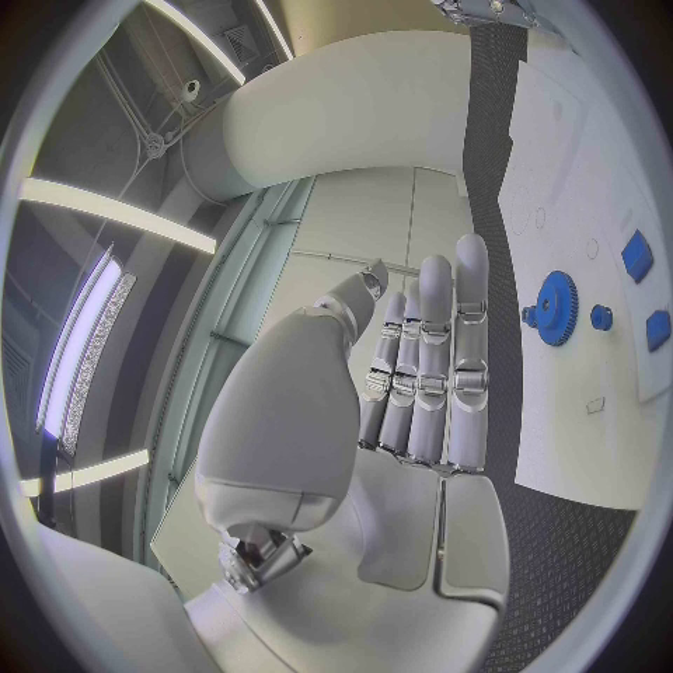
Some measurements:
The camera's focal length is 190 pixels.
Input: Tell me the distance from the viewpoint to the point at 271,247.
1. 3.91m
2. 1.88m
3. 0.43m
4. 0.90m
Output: 2. 1.88m
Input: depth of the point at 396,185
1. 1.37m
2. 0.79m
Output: 1. 1.37m
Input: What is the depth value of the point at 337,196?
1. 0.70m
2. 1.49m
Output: 2. 1.49m
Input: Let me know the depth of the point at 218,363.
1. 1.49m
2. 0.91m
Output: 1. 1.49m
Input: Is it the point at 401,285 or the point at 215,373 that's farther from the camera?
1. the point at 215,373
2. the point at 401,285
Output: 1. the point at 215,373
